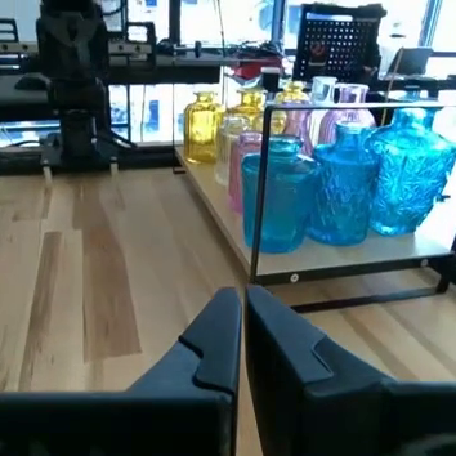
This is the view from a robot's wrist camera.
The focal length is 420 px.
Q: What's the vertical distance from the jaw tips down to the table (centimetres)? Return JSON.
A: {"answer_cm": 16.7}
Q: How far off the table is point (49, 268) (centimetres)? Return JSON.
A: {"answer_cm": 0.0}
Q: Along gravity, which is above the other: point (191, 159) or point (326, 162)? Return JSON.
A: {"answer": "point (326, 162)"}
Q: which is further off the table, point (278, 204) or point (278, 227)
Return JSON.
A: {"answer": "point (278, 204)"}
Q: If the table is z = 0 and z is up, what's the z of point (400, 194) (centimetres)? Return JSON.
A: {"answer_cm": 9.4}
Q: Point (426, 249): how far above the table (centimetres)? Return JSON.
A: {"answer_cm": 4.7}
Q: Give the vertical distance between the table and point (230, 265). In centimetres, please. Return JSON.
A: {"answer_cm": 0.0}
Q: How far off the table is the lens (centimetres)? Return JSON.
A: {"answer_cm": 23.3}
